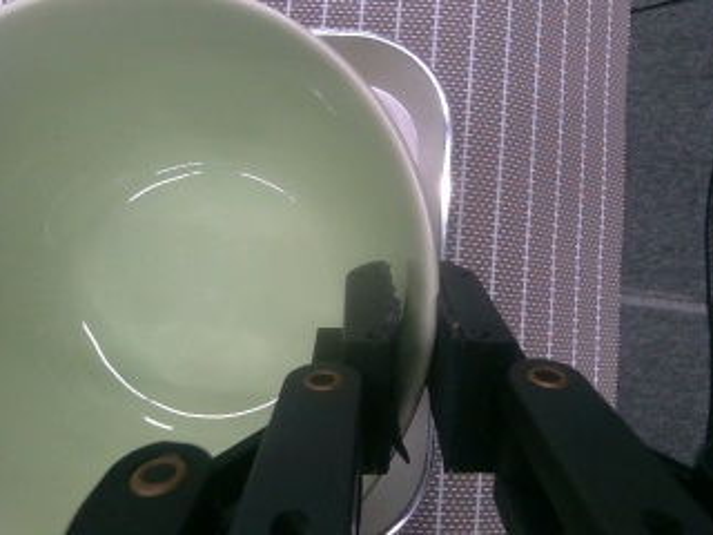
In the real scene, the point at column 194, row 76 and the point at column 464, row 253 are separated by 9.6 centimetres, point to point.
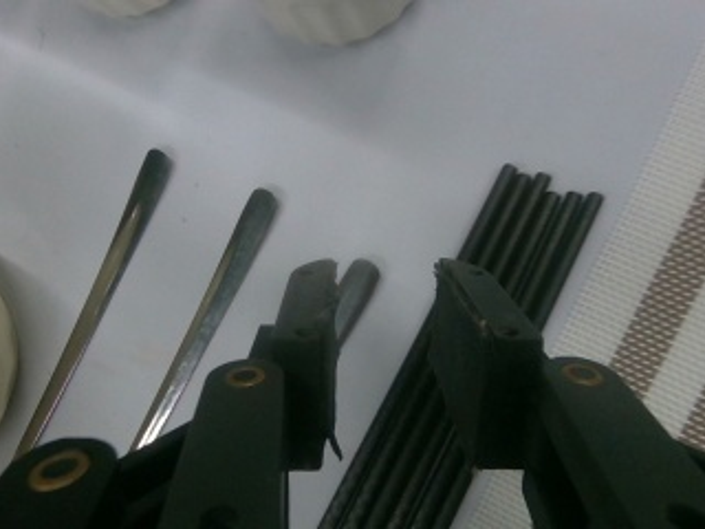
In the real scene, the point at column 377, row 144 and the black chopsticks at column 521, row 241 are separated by 5.1 centimetres, point to point.
